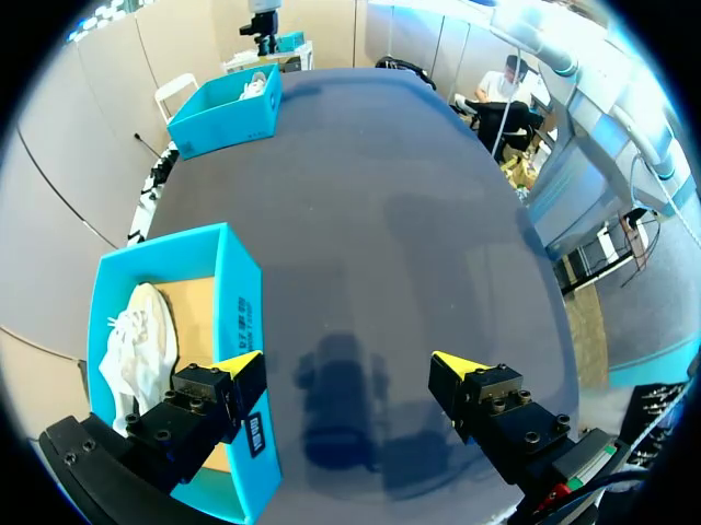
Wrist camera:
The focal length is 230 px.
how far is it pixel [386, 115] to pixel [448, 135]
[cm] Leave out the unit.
20.5
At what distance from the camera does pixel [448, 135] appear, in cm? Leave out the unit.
58.4
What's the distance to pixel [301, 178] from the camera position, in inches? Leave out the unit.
18.7
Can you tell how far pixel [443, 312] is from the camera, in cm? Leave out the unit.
36.1
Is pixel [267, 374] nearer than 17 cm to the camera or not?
no
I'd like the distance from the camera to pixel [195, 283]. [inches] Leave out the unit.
14.2
